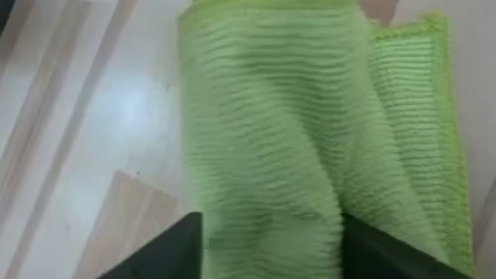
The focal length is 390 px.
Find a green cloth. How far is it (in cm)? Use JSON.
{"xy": [320, 137], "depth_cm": 10.1}
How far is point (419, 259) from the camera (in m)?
0.076
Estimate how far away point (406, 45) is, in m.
0.112
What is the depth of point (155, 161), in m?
0.162
